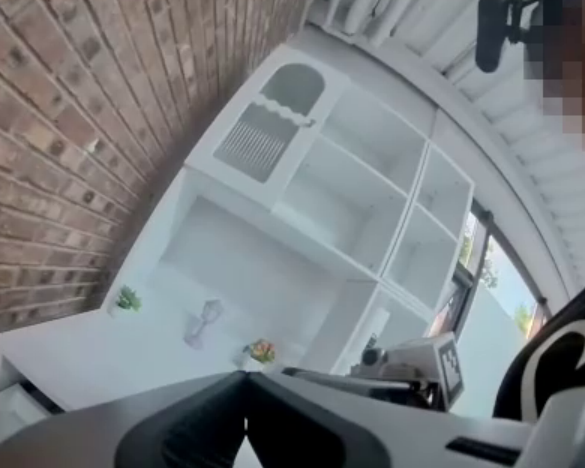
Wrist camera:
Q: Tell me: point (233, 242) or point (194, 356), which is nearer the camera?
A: point (194, 356)
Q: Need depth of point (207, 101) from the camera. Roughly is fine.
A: around 79 cm
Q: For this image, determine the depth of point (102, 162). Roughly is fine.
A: around 43 cm
